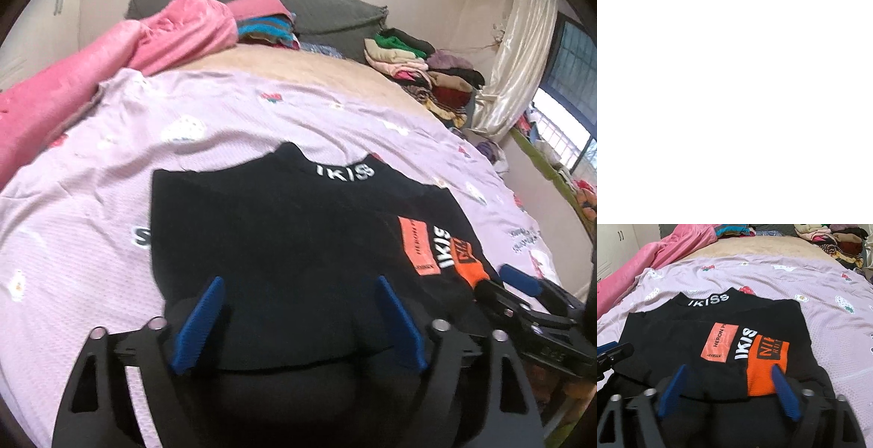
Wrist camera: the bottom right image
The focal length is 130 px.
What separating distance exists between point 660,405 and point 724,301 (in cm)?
25.0

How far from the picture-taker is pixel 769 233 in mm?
1231

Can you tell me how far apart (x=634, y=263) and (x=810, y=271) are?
873 millimetres

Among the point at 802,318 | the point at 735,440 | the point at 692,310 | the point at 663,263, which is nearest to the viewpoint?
the point at 735,440

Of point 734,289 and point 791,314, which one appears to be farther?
point 734,289

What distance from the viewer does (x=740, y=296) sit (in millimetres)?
281

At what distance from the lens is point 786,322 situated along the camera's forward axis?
0.219 m

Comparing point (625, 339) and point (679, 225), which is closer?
point (625, 339)

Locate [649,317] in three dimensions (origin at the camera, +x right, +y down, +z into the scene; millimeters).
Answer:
(-206, -45, 267)

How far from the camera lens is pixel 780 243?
0.851 meters

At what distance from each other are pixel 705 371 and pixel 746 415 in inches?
3.10

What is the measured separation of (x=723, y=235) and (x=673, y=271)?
43.40 inches

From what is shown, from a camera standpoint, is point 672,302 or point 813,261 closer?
point 672,302

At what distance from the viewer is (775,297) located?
0.293m

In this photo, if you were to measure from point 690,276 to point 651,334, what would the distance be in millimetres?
281

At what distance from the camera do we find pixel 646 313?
0.903 ft

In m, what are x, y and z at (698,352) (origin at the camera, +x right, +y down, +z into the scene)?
(-0.055, 0.025, 0.192)

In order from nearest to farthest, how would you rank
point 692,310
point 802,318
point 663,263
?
1. point 802,318
2. point 692,310
3. point 663,263

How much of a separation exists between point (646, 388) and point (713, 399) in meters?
0.113

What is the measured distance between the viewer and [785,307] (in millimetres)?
241

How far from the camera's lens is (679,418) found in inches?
5.23

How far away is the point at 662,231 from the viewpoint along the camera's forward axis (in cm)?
135.2

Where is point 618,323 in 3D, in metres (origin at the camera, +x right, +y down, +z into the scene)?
(-0.361, -0.037, 0.285)
